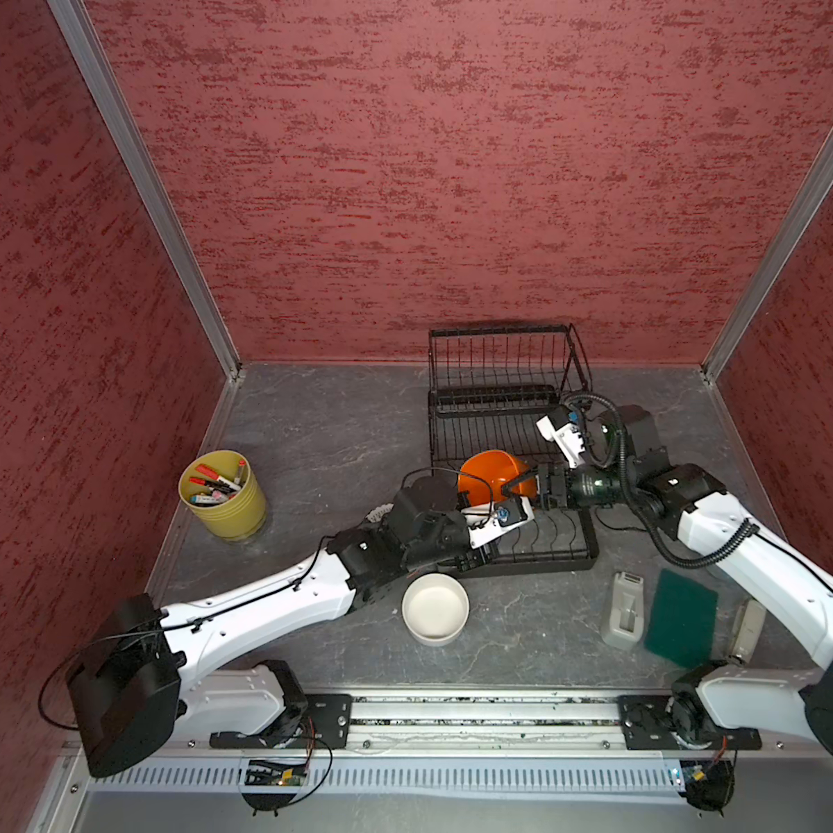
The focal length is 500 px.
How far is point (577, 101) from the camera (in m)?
0.809
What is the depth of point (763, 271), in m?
1.043
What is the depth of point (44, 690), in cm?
41.2
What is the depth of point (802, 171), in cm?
91.5
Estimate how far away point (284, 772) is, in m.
0.717
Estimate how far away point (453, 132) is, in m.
0.847
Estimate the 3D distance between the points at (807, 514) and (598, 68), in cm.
86.5
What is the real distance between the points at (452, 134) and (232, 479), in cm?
71.6
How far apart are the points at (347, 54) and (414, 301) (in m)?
0.471
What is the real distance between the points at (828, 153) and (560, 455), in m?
0.723
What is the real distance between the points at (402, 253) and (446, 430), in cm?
37.8
